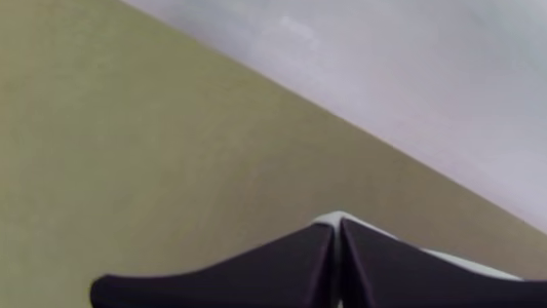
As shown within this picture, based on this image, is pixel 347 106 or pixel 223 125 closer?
pixel 223 125

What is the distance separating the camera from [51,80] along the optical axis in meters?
0.187

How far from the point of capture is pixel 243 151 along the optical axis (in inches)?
8.22

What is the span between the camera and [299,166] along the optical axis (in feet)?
0.706

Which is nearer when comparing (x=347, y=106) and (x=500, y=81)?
(x=500, y=81)

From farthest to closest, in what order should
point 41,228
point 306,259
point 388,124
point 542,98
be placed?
point 388,124, point 542,98, point 41,228, point 306,259

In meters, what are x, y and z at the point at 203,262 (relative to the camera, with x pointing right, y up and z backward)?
(-0.039, -0.059, -0.186)

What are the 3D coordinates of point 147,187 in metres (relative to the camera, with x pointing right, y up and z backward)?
(-0.071, -0.019, -0.189)

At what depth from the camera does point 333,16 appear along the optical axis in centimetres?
22.2

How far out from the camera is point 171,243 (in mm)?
184

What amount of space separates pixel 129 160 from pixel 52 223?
0.195 feet

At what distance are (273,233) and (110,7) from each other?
0.182 meters

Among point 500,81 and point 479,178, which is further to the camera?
point 479,178

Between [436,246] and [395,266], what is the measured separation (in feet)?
0.641

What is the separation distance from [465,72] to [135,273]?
242mm

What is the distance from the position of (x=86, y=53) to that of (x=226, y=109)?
3.93 inches

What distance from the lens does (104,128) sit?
19.0 centimetres

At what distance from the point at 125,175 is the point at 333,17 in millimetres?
164

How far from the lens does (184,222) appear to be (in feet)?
0.620

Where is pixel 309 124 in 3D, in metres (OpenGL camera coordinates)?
(0.023, 0.019, -0.225)

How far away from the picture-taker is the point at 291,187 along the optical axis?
21.0cm

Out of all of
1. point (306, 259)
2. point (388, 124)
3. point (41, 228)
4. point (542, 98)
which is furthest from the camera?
point (388, 124)

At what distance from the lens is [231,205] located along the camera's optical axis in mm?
199
